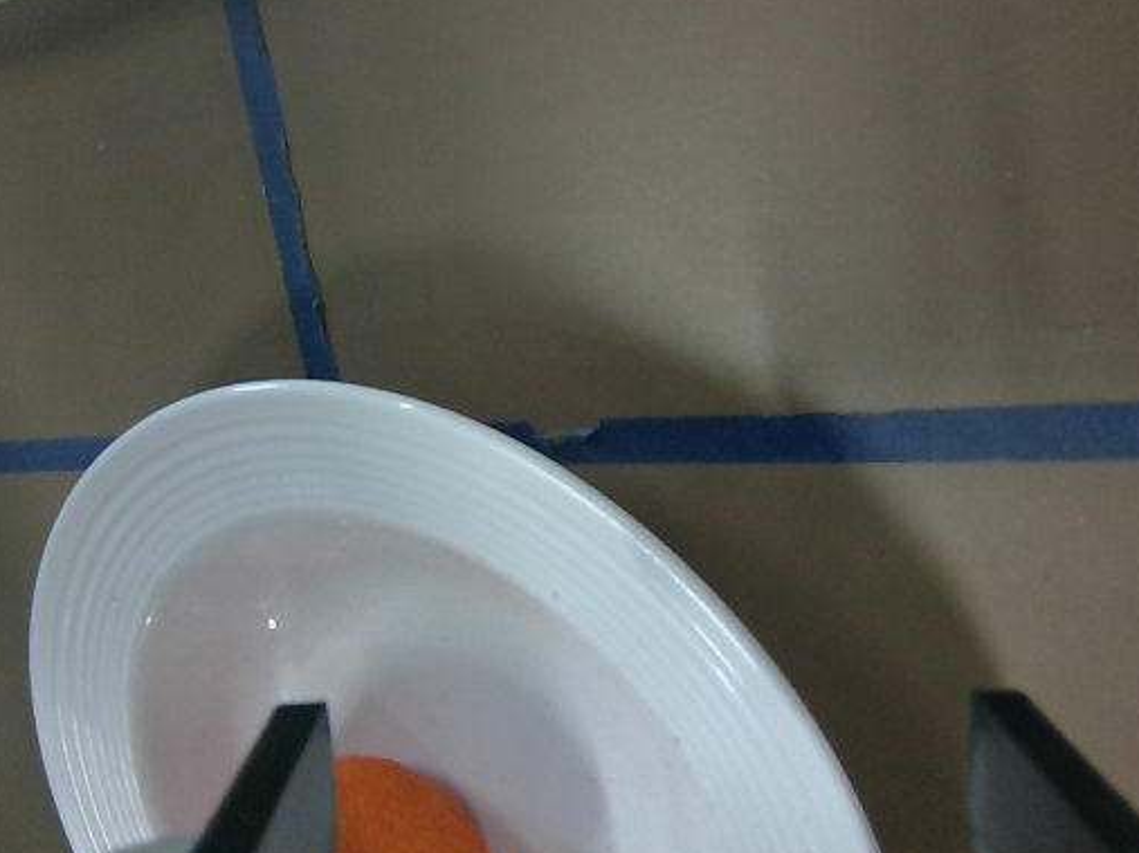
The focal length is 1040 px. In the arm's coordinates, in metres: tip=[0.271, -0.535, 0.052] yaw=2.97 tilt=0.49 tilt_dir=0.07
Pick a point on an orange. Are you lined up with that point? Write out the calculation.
Orange: at (405, 827)
Spot straight below the gripper: (692, 656)
Offset right in the picture ≈ -0.068 m
Offset up in the picture ≈ -0.060 m
Picture right, in the arm's axes = (cos(yaw), sin(yaw)) = (cos(2.97), sin(2.97)) = (-0.985, 0.171)
Picture up, in the arm's axes = (-sin(yaw), cos(yaw)) = (-0.171, -0.985)
Move = offset right * picture right + offset up * picture up = -0.068 * (-0.985, 0.171) + (-0.060) * (-0.171, -0.985) = (0.077, 0.047) m
Goal = tip + move = (0.271, -0.535) + (0.077, 0.047) = (0.348, -0.488) m
Distance to move = sqrt(0.077^2 + 0.047^2) = 0.090 m
Lined up (within 0.02 m)? 0.090 >= 0.02, so no
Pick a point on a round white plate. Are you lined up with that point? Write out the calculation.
Round white plate: at (349, 546)
Spot straight below the gripper: (692, 656)
Offset right in the picture ≈ -0.082 m
Offset up in the picture ≈ 0.001 m
Picture right, in the arm's axes = (cos(yaw), sin(yaw)) = (cos(2.97), sin(2.97)) = (-0.985, 0.171)
Picture up, in the arm's axes = (-sin(yaw), cos(yaw)) = (-0.171, -0.985)
Move = offset right * picture right + offset up * picture up = -0.082 * (-0.985, 0.171) + 0.001 * (-0.171, -0.985) = (0.081, -0.015) m
Goal = tip + move = (0.271, -0.535) + (0.081, -0.015) = (0.352, -0.550) m
Distance to move = sqrt(0.081^2 + (-0.015)^2) = 0.082 m
Lined up (within 0.02 m)? 0.082 >= 0.02, so no
